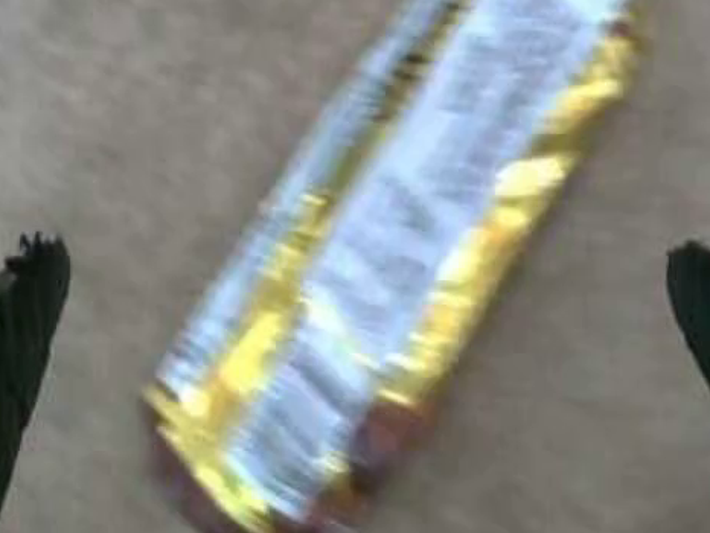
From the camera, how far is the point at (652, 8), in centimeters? 23.8
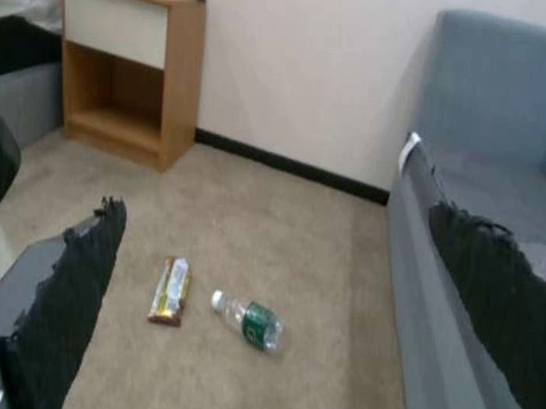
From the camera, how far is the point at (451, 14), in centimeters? 121.0
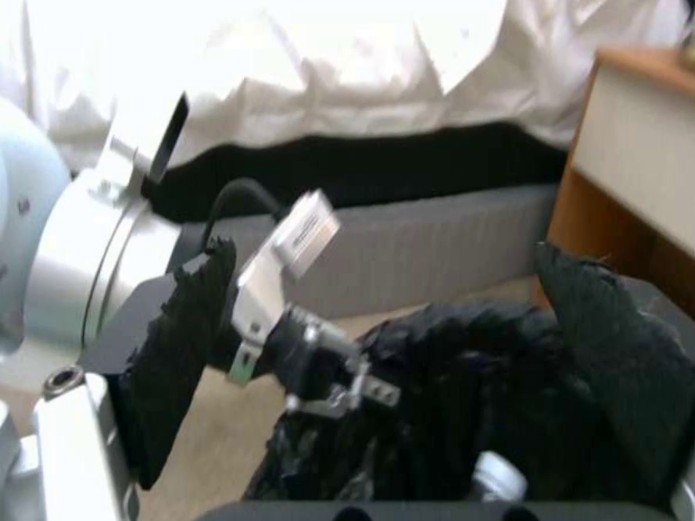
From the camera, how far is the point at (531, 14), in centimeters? 56.9
